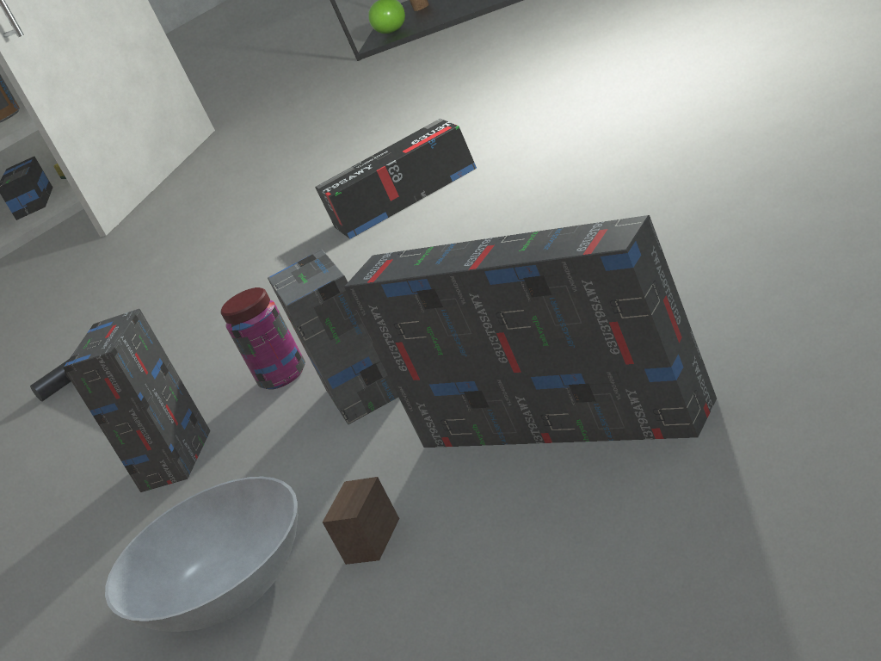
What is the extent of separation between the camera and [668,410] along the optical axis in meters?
1.110

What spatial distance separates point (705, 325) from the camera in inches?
49.74

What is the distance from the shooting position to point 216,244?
6.740ft

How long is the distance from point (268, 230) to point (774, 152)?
80.8 cm

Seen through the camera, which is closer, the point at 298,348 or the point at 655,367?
the point at 655,367

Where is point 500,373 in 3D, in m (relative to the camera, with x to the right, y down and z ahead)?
(0.053, 0.039, 1.173)

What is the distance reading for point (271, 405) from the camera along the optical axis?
1.490 meters

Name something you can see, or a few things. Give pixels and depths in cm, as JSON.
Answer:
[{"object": "box", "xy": [537, 337], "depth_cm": 112.9}]

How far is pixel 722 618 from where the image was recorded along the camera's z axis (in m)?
0.920

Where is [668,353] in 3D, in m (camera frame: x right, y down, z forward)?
(0.186, 0.019, 1.080)

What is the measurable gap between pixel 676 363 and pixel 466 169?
0.839m

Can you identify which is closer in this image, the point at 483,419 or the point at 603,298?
the point at 603,298

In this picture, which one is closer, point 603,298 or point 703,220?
point 603,298

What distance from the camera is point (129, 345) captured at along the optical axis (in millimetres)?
1383

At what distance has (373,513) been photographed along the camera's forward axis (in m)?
1.152

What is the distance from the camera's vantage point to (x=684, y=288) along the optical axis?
1.342 metres

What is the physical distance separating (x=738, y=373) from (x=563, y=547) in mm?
241

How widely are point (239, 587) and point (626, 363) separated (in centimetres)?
37.2
